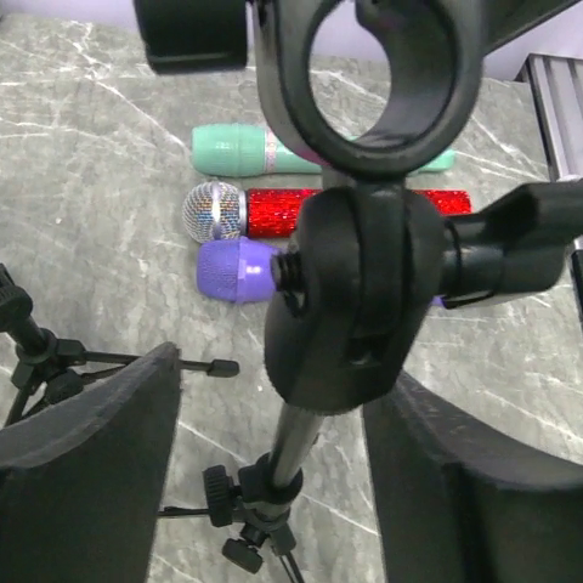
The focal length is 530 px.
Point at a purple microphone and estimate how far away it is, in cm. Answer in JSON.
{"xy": [235, 273], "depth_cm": 36.9}
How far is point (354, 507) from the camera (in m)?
0.338
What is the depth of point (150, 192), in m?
0.452
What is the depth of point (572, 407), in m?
0.386
